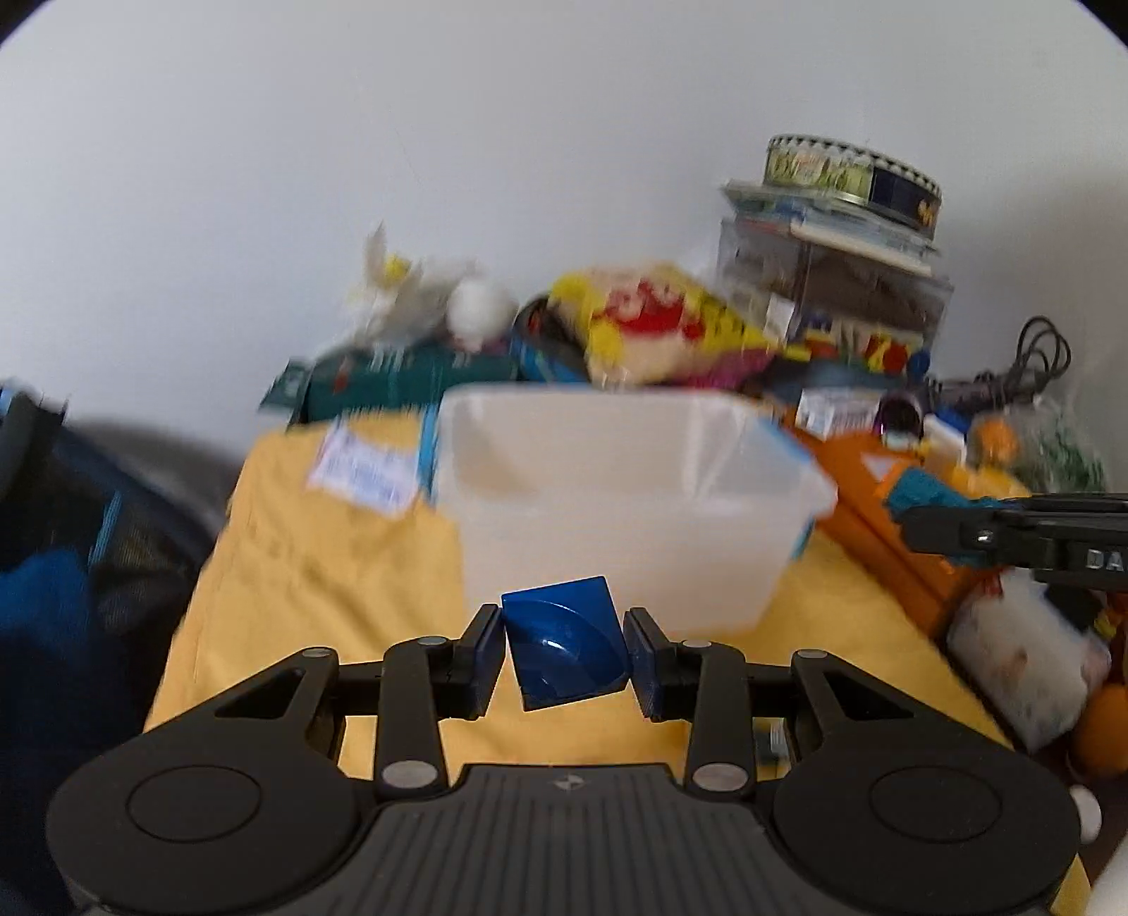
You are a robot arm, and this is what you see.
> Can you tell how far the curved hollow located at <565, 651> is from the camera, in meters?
0.13 m
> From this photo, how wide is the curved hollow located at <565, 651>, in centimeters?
3 cm
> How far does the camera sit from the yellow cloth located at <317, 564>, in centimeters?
41 cm
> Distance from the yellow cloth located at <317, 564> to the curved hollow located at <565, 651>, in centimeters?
35 cm
